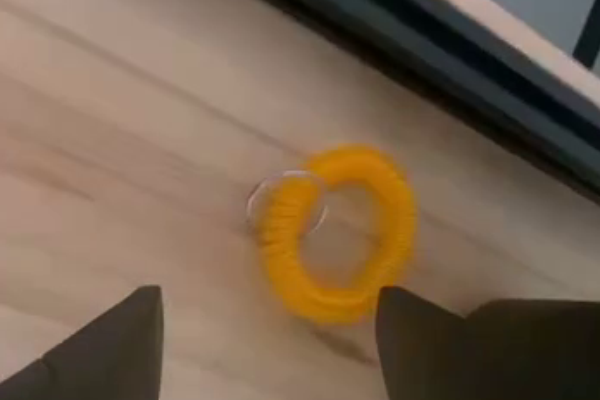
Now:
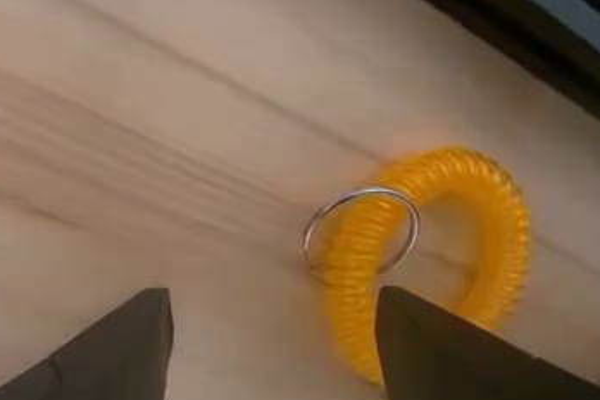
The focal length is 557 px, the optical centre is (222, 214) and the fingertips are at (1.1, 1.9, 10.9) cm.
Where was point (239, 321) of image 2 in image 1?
[202, 268]
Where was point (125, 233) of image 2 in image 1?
[123, 205]
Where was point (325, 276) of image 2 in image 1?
[260, 235]
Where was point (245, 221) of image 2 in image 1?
[205, 197]
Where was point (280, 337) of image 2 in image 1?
[230, 280]
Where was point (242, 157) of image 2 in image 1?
[202, 153]
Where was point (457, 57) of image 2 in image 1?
[356, 82]
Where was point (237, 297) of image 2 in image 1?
[200, 251]
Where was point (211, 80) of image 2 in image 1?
[172, 94]
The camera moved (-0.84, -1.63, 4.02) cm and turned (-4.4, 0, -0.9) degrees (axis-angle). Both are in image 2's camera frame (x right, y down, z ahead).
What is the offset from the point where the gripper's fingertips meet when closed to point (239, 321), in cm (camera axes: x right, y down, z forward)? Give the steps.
Match in image 1: (202, 268)
Lens distortion: small
With the camera's turn undone = (202, 268) rotated by (4.4, 0, 0.9) degrees = (202, 225)
Parallax in y = 225 − 321 = -96 px
Pixels from centre = 225 − 214 = 11 px
Depth = (focal length × move down − pixels from centre × move ahead) / parallax = (557 × (-1.63) − 11 × 4.02) / (-96) = (-907.91 − 44.22) / (-96) = -952.13 / (-96) = 9.9 cm
Right of the camera = (x − centre x) × depth / focal length = (239 − 222) × 9.9 / 557 = 0.3 cm
Down from the camera = (y − centre y) × depth / focal length = (321 − 214) × 9.9 / 557 = 1.9 cm
From the fingertips = (right, down, depth) − fingertips = (0.3, 1.9, 9.9) − (1.1, 1.9, 10.9) = (-0.8, 0.0, -1.0) cm
Would closing now pinch that exact spot? yes
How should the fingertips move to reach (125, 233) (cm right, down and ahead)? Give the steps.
Match in image 1: (123, 205)
Lens distortion: small
With the camera's turn undone = (123, 205) rotated by (4.4, 0, 0.9) degrees = (123, 161)
Parallax in y = 161 − 233 = -72 px
Pixels from centre = 161 − 214 = -53 px
Depth = (focal length × move down − pixels from centre × move ahead) / parallax = (557 × (-1.63) − (-53) × 4.02) / (-72) = (-907.91 − (-213.06)) / (-72) = -694.85 / (-72) = 9.7 cm
Right of the camera = (x − centre x) × depth / focal length = (125 − 222) × 9.7 / 557 = -1.7 cm
Down from the camera = (y − centre y) × depth / focal length = (233 − 214) × 9.7 / 557 = 0.3 cm
From the fingertips = (right, down, depth) − fingertips = (-1.7, 0.3, 9.7) − (1.1, 1.9, 10.9) = (-2.8, -1.6, -1.2) cm
Would closing now pinch that exact spot? no
